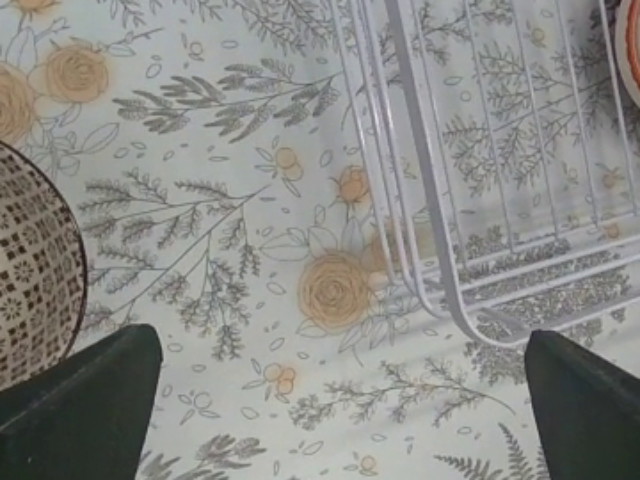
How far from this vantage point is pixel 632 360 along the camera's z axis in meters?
0.419

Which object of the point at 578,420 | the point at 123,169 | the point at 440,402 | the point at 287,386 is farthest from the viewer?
the point at 440,402

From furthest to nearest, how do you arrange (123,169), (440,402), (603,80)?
(603,80)
(440,402)
(123,169)

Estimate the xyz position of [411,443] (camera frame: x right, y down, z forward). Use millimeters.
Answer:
(50, 110, 372)

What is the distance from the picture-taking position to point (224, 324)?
0.342m

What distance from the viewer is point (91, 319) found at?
32.4 cm

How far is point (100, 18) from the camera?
328 millimetres

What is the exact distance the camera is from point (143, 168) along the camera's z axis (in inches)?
13.08

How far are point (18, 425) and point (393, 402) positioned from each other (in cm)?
29.6

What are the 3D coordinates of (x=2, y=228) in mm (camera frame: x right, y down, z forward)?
(-134, -5, 299)

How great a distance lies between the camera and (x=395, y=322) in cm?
37.0

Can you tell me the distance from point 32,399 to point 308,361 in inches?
10.23

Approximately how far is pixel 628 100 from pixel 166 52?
0.275m

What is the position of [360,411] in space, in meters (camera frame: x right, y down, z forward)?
(0.021, 0.090, 0.363)

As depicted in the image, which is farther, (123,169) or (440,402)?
(440,402)

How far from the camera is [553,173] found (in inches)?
15.87

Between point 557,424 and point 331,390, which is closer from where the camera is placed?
point 557,424

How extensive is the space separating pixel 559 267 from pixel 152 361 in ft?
1.015

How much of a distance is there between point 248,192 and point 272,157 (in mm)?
22

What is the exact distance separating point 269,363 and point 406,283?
0.081m

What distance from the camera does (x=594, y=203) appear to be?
15.97 inches

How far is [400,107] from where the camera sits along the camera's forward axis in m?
0.374

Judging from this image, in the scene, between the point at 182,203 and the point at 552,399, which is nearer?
the point at 552,399
